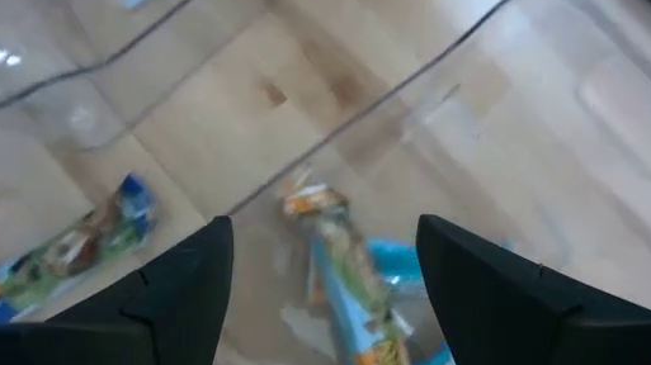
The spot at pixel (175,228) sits 0.237 metres from the camera.
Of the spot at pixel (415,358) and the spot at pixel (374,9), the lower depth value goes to the spot at pixel (415,358).
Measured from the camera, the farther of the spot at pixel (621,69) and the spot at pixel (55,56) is the spot at pixel (621,69).
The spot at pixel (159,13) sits 0.257 metres from the camera.
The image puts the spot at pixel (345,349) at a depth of 0.244 metres.
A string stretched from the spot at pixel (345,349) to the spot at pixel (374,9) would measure 0.224 metres.
